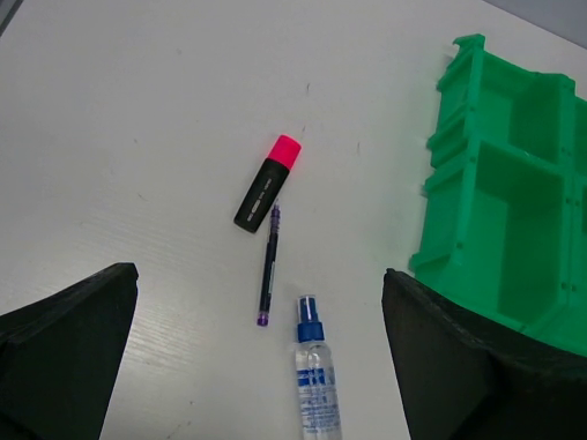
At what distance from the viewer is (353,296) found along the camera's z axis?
0.437 meters

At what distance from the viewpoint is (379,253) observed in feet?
1.515

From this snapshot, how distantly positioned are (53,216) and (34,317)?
0.318m

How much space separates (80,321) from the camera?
10.7 centimetres

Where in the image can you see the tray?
[448,165]

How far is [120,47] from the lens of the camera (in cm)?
44.7

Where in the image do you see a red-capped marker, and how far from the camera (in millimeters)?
[266, 184], 430 millimeters

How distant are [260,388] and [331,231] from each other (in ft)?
0.534

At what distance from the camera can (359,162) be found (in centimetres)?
49.1

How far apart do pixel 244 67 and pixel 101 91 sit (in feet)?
0.490

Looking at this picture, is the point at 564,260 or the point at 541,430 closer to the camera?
the point at 541,430

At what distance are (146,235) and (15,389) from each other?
0.325 metres

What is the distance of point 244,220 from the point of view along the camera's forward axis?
0.416 m

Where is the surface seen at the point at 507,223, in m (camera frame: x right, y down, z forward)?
(0.240, 0.004, 0.518)

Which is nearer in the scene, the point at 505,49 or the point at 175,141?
the point at 175,141

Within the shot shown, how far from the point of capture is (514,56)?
626 millimetres

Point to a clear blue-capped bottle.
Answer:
(318, 388)

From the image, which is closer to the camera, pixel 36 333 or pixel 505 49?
pixel 36 333

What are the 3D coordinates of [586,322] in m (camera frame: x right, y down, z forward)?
(0.323, 0.114, 0.508)

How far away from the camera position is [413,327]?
4.56 inches

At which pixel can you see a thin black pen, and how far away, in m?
(269, 265), 0.413 m
